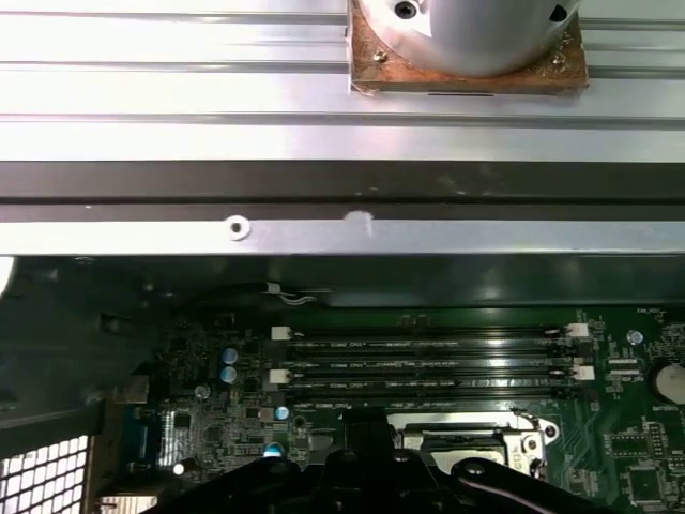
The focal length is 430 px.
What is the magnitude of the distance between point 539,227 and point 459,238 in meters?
0.02

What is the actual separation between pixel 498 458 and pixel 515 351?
0.05 m

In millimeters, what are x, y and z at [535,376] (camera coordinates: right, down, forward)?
(101, 59, 217)

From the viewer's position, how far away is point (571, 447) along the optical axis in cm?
21.2

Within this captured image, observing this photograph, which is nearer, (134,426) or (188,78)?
(134,426)

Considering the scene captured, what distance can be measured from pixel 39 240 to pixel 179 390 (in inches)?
6.04

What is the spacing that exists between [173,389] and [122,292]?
0.09 meters

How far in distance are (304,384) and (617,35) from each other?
12.18 inches

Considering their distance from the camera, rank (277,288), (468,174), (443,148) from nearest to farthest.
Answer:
(468,174) → (277,288) → (443,148)

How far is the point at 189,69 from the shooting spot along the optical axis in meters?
0.27

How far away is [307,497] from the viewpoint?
0.341 ft

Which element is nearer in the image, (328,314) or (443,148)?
(328,314)

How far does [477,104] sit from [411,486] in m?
0.24

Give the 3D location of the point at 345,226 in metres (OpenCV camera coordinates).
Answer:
(0.001, -0.007, 0.080)

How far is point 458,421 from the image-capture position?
8.34 inches

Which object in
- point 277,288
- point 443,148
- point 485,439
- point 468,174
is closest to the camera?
point 468,174

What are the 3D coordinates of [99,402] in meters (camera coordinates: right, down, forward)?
(-0.104, 0.060, 0.181)

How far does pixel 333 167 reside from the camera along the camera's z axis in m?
0.08

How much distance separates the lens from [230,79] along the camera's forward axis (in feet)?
0.90

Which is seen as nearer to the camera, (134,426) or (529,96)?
(134,426)

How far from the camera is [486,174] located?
3.20 inches

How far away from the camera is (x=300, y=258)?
0.08 metres

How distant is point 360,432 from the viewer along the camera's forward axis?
0.13 meters
